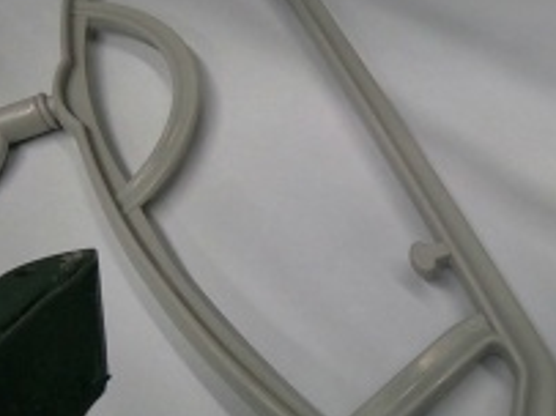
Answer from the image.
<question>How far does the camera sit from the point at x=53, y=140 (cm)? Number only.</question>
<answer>22.7</answer>
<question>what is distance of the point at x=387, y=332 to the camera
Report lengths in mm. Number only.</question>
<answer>158</answer>
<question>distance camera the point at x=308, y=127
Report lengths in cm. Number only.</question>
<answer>21.2</answer>
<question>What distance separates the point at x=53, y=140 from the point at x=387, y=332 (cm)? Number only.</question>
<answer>14.4</answer>
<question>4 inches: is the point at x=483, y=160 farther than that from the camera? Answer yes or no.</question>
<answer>Yes.</answer>
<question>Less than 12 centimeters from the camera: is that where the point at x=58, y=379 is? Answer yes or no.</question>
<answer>Yes.</answer>
